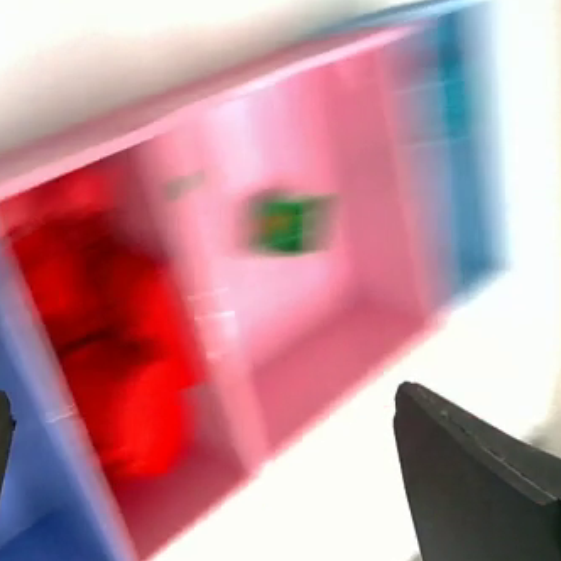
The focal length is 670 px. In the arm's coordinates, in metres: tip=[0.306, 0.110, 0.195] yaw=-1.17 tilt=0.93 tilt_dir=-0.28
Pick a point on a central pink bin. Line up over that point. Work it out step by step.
Central pink bin: at (294, 328)
Spot straight below the gripper: (1, 323)
Error right in the image ≈ 0.208 m
Error up in the image ≈ -0.043 m
Image right, in the arm's axes = (cos(yaw), sin(yaw)) = (cos(-1.17), sin(-1.17)) = (0.390, -0.921)
Image up, in the arm's axes = (-sin(yaw), cos(yaw)) = (0.921, 0.390)
Move = error right × image right + error up × image up = 0.208 × (0.390, -0.921) + (-0.043) × (0.921, 0.390) = (0.042, -0.208) m
New position = tip + move = (0.306, 0.110) + (0.042, -0.208) = (0.348, -0.098) m
Length of the move = √(0.042² + (-0.208)²) = 0.212 m
Lined up already (within 0.02 m)? 0.212 ≥ 0.02, so no
